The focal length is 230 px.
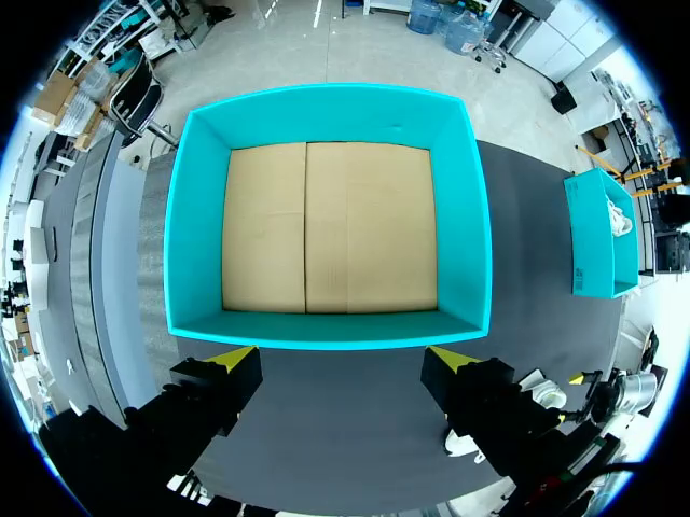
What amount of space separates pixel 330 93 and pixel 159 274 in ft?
1.457

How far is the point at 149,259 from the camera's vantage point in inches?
13.78

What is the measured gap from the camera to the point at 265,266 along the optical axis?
340mm

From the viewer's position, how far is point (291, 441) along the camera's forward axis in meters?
0.345

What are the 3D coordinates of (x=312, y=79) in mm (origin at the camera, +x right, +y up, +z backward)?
(-201, 1195, -1105)

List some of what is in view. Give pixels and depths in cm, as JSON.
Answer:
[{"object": "shoebox", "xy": [330, 329], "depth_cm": 25.7}]

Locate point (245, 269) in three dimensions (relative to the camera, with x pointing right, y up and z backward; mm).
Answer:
(-156, -9, -340)

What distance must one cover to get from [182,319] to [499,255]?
0.512m

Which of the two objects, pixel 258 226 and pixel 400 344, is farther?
pixel 258 226

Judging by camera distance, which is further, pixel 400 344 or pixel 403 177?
pixel 403 177

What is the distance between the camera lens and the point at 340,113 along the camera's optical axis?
26.8 cm

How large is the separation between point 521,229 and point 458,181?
0.738 ft

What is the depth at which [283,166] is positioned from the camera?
341 mm

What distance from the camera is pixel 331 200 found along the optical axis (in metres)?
0.344

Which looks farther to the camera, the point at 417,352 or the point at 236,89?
the point at 236,89

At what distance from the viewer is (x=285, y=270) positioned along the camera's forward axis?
34.0cm

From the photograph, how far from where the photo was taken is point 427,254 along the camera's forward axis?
0.345 m

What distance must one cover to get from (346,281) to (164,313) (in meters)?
0.376
